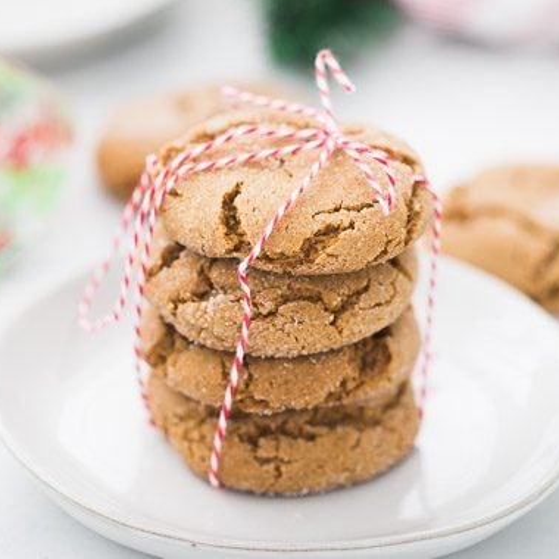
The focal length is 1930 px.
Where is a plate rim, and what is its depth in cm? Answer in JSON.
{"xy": [292, 547], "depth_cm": 46.3}
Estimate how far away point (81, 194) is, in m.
0.671
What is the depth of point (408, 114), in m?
0.723
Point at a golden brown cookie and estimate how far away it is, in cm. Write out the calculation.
Position in the image: (286, 375)
Edge pixels: (153, 369), (409, 369)
Size in pixels = 409 - 153 = 256 px
Physical size ≈ 6.6 cm
Distance = focal length × physical size / size in pixels = 1930 × 6.6 / 256 = 49.8 cm
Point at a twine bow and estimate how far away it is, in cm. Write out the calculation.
Position in the image: (193, 162)
Edge pixels: (90, 330), (352, 91)
Size in pixels = √((352 - 90)² + (330 - 91)²) = 355 px
Physical size ≈ 9.1 cm
Distance = focal length × physical size / size in pixels = 1930 × 9.1 / 355 = 49.5 cm
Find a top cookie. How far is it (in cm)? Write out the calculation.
Position in the image: (318, 212)
Edge pixels: (171, 191), (427, 212)
Size in pixels = √((427 - 171)² + (212 - 191)²) = 257 px
Physical size ≈ 6.4 cm
Distance = focal length × physical size / size in pixels = 1930 × 6.4 / 257 = 48.1 cm
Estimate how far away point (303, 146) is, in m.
0.490
